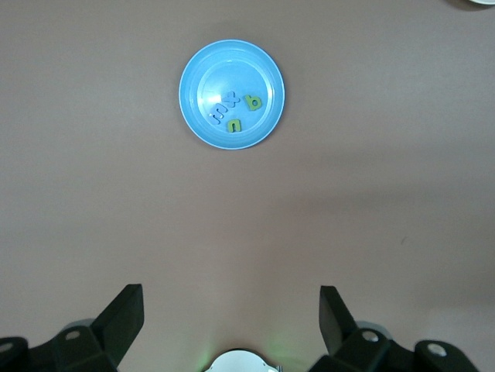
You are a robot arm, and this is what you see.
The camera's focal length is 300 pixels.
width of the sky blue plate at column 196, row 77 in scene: 20 centimeters
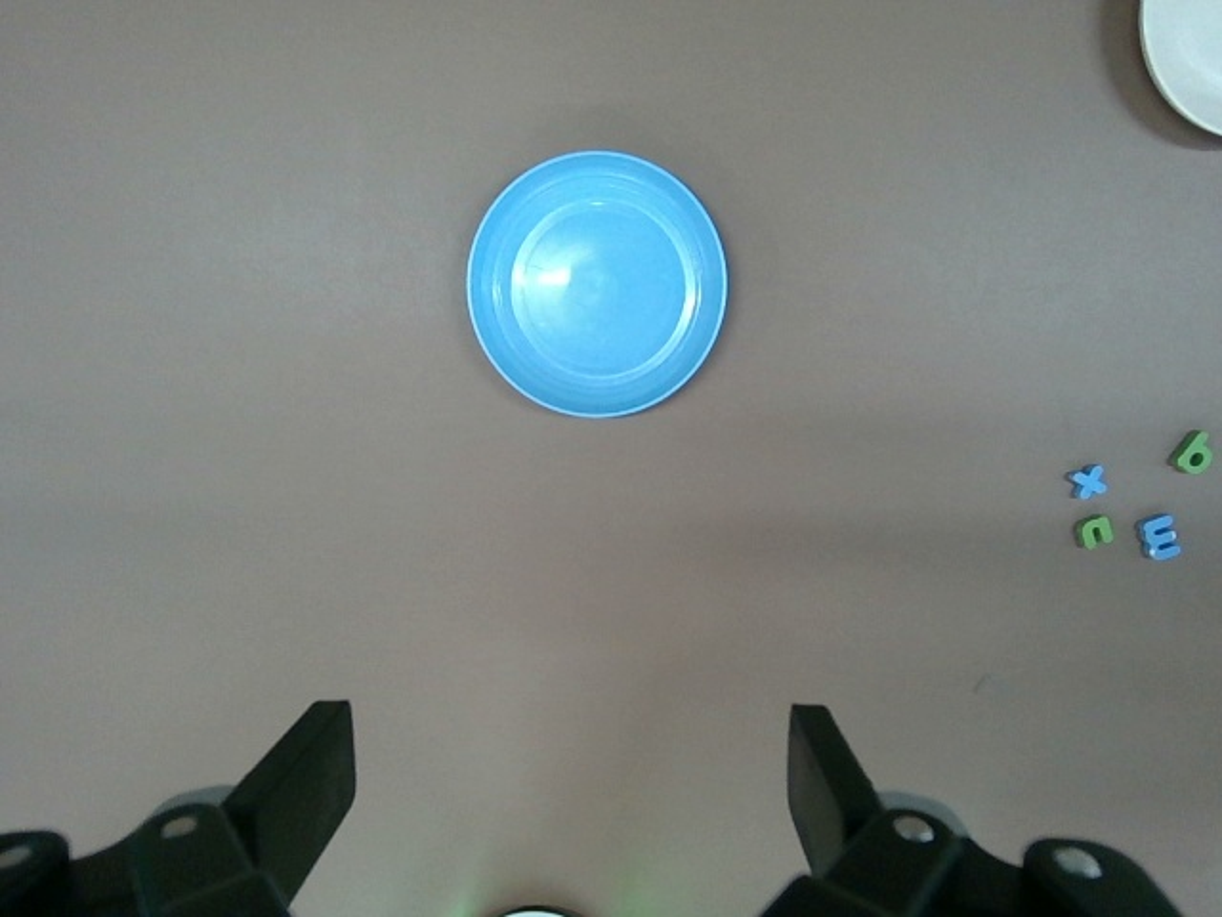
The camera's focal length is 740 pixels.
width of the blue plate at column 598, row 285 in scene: 20 centimeters
